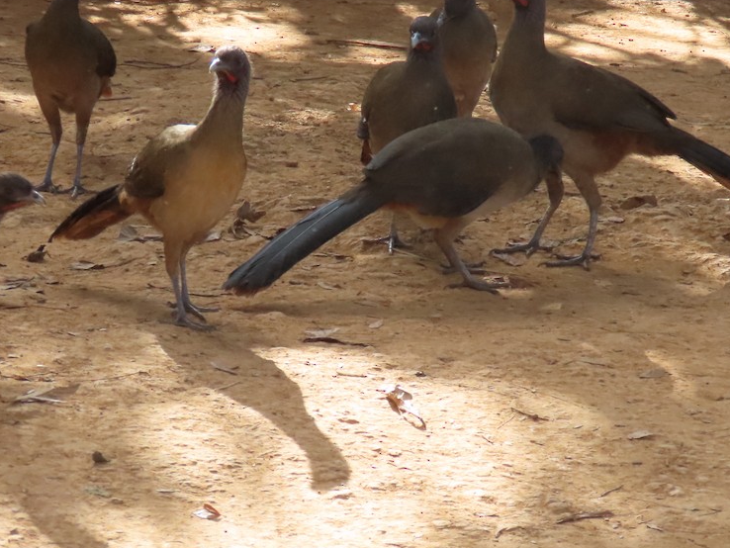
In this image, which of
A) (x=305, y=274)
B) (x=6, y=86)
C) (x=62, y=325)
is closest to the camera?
(x=62, y=325)

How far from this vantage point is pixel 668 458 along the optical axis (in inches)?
150

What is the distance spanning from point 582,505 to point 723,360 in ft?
4.21

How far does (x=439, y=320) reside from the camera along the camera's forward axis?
5.03 meters

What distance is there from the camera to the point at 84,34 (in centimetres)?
640

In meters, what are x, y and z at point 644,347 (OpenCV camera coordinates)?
(1.01, 0.27, 4.68)

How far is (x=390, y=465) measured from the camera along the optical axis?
377cm

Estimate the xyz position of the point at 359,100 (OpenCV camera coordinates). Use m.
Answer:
(-0.03, -1.00, 7.52)

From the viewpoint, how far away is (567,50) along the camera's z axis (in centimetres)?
856

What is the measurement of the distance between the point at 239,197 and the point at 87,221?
120 cm

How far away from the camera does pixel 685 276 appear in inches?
220

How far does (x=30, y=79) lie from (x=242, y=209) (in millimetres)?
2537

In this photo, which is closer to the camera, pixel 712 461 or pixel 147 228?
pixel 712 461

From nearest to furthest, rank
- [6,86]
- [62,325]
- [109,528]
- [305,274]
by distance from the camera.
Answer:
1. [109,528]
2. [62,325]
3. [305,274]
4. [6,86]

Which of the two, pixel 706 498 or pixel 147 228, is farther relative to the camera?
pixel 147 228

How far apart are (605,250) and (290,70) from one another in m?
2.84

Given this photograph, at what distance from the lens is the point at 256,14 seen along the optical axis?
9316mm

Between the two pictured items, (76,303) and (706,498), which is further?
(76,303)

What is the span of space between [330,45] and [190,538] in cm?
570

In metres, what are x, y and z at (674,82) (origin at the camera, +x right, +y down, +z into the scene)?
(1.96, -1.21, 8.16)

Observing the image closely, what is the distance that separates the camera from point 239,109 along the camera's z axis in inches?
188

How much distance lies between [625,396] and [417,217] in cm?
130

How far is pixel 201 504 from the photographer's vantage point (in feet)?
11.5
